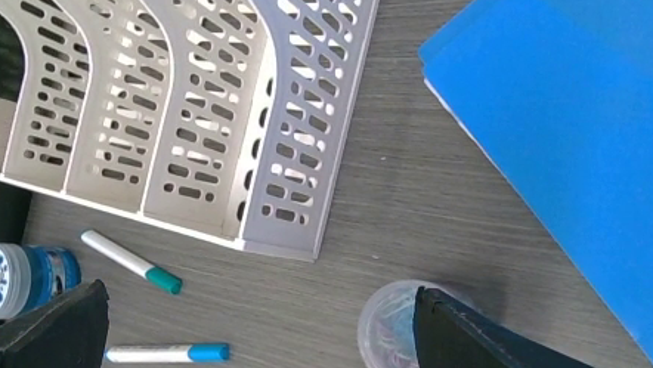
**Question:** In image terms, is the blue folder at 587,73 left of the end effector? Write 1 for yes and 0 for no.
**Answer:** 0

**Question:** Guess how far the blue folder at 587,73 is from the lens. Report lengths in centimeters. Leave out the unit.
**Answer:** 31.1

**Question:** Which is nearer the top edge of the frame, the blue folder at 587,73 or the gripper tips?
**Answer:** the blue folder at 587,73

